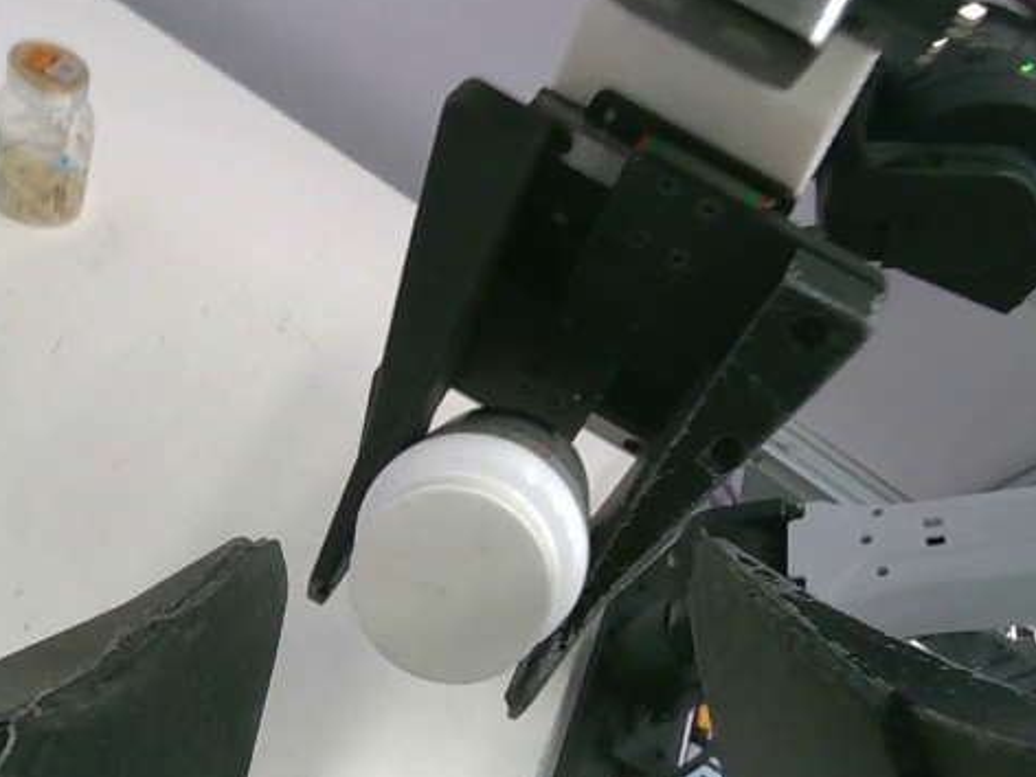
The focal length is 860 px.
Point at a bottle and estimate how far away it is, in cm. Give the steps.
Location: (44, 121)
Edge pixels: (42, 42), (42, 224)
Size in the image = 224 - 42 = 182 px
Real size ≈ 10.1 cm
Depth = focal length × real size / size in the image = 860 × 10.1 / 182 = 47.7 cm
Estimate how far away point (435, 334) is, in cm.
19.7
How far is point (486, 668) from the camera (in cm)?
16.7
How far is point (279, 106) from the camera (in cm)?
70.4
